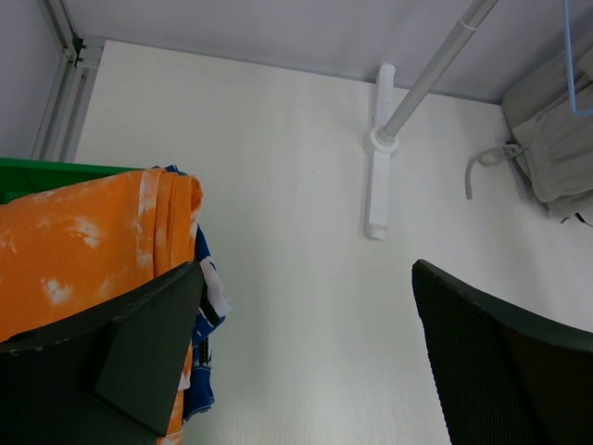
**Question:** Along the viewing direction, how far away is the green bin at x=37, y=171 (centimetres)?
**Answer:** 42.7 centimetres

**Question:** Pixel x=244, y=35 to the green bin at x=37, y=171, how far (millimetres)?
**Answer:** 392 millimetres

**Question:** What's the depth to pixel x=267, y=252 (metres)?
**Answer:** 0.513 metres

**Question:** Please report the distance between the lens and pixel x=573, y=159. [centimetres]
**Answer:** 58.1 centimetres

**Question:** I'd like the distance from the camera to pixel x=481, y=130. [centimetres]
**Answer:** 72.3 centimetres

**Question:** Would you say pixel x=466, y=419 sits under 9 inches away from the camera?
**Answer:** yes

